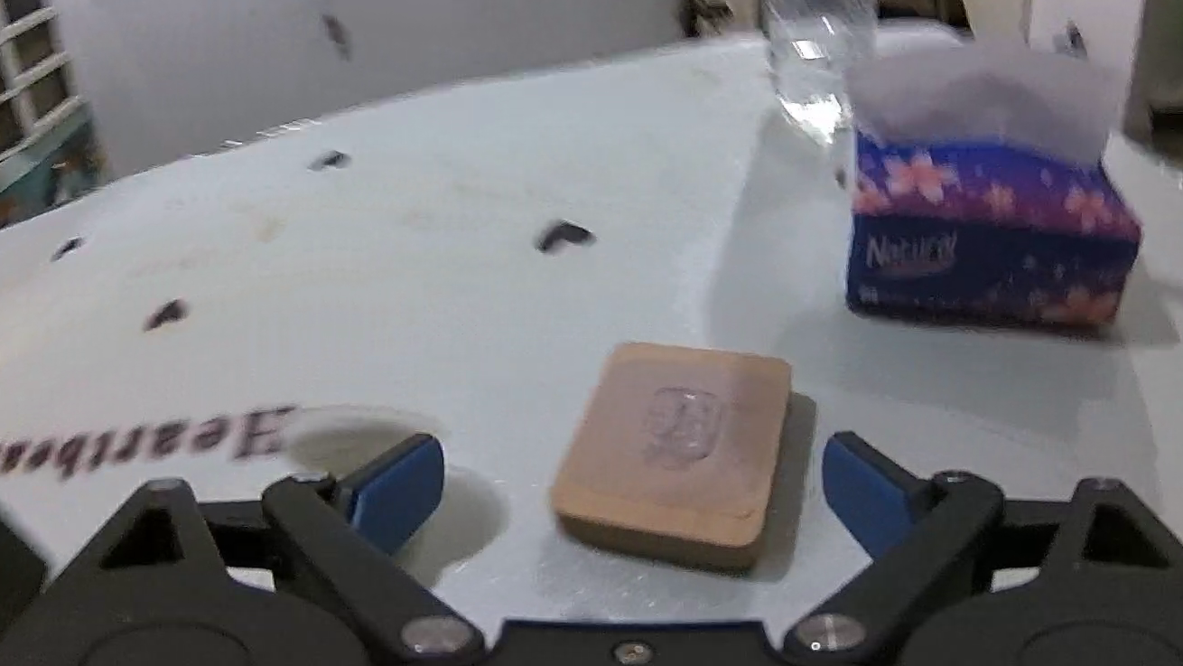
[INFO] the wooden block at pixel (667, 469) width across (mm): 61
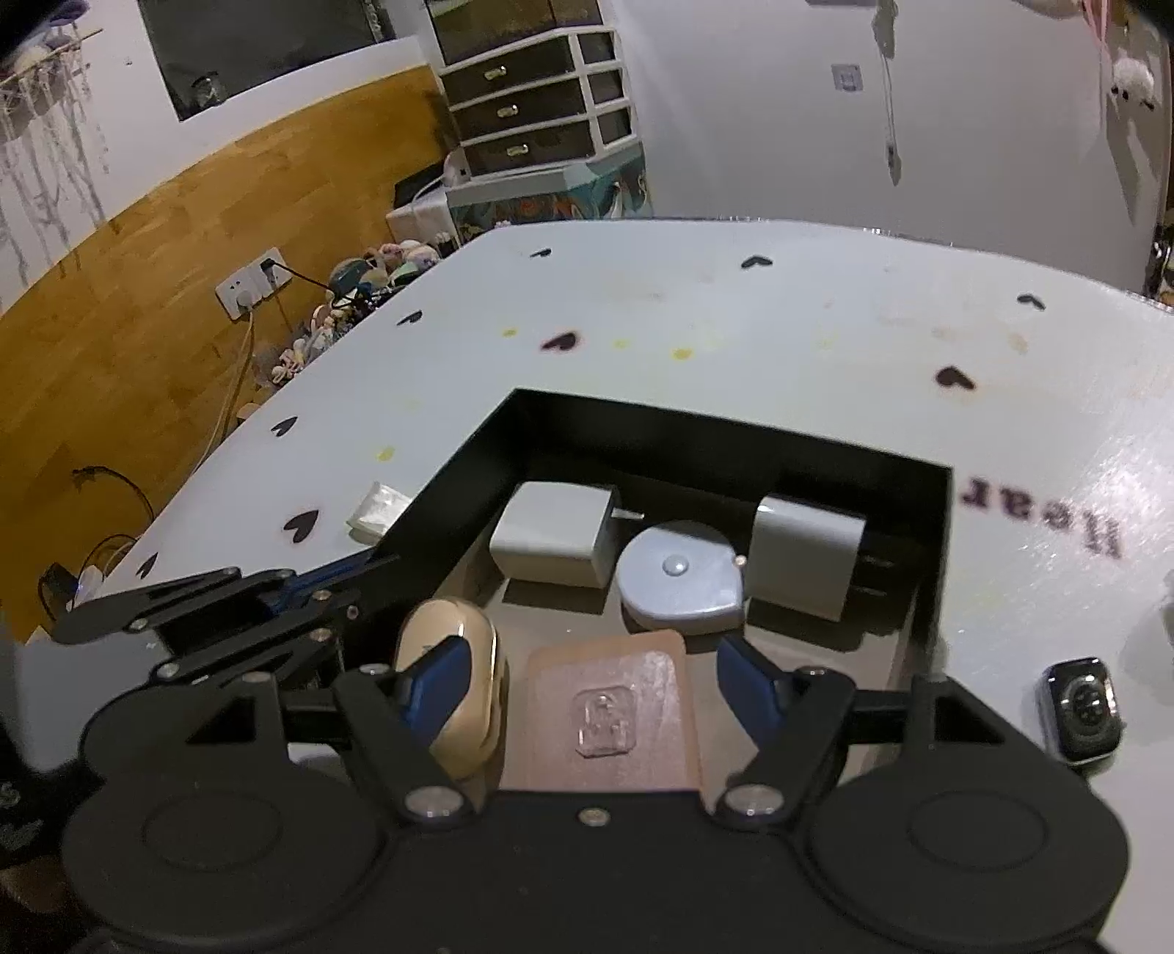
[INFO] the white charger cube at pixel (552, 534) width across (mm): 55
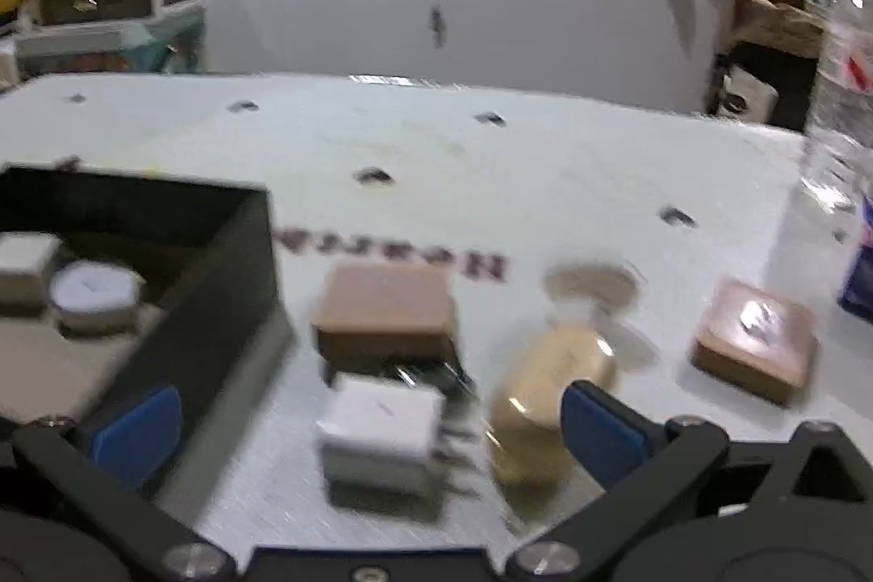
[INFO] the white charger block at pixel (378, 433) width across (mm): 44
